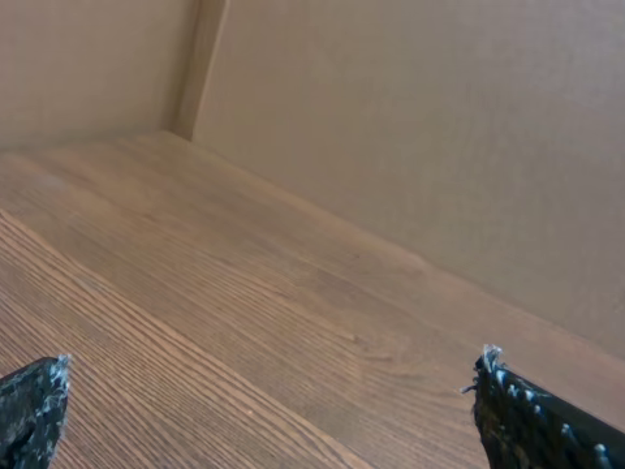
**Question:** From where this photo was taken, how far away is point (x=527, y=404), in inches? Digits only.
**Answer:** 3

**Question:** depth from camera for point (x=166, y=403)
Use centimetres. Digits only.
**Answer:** 28

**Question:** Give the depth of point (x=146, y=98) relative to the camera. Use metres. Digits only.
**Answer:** 0.68

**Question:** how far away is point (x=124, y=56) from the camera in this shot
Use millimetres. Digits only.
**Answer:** 609

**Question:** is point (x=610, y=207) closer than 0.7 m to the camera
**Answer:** yes

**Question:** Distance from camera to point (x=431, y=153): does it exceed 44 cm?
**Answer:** yes

